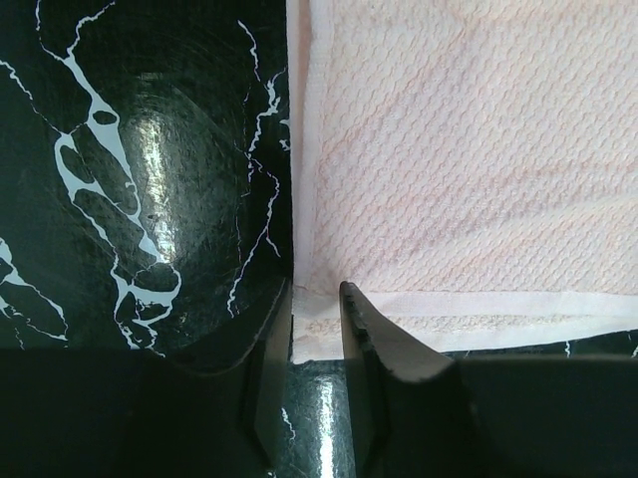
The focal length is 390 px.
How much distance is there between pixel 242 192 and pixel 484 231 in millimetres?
102

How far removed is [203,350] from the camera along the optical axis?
80 mm

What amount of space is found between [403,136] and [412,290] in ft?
0.216

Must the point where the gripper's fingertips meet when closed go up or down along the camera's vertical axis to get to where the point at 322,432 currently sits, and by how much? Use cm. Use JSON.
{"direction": "down", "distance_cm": 7.7}

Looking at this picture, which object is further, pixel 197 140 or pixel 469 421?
pixel 197 140

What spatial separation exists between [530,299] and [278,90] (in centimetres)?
14.7

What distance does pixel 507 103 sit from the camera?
14.8 centimetres

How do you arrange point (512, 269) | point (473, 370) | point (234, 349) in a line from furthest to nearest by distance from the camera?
point (512, 269) → point (234, 349) → point (473, 370)

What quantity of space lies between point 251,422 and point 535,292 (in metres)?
0.159

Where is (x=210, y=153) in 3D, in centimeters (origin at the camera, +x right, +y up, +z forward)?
(-4.1, 3.3, 14.3)

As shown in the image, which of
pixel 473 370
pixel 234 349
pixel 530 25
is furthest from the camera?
pixel 530 25

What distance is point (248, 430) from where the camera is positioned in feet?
0.220

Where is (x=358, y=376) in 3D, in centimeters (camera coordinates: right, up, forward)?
(0.9, -3.2, 9.4)

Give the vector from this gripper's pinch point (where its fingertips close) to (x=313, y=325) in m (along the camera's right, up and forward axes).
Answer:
(-0.001, -0.016, 0.019)

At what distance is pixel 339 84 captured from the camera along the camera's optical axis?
0.137 m

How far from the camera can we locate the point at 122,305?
157mm

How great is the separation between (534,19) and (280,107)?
97 mm

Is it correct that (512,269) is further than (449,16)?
Yes

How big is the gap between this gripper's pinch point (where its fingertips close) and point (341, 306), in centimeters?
1.5

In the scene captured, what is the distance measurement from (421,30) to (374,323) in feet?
0.337

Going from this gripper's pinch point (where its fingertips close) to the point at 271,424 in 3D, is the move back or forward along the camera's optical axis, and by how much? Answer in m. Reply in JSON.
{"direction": "back", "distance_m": 0.052}

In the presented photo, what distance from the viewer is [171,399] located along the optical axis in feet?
0.135

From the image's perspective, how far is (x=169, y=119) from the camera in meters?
0.137

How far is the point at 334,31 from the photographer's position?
13.0 centimetres

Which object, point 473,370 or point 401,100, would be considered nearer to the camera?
point 473,370

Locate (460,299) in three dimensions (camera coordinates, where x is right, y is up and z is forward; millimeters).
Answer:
(63, -26, 176)

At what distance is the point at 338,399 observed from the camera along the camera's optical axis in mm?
191
